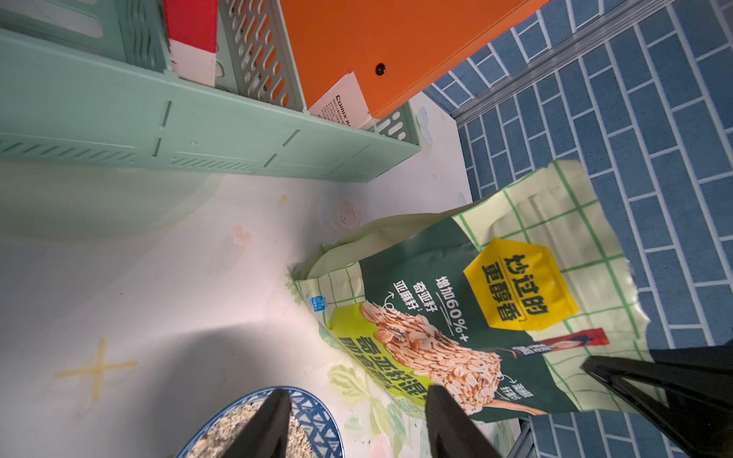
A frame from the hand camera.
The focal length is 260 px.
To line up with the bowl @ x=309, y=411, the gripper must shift left.
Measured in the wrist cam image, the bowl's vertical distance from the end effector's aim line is 93 millimeters down.
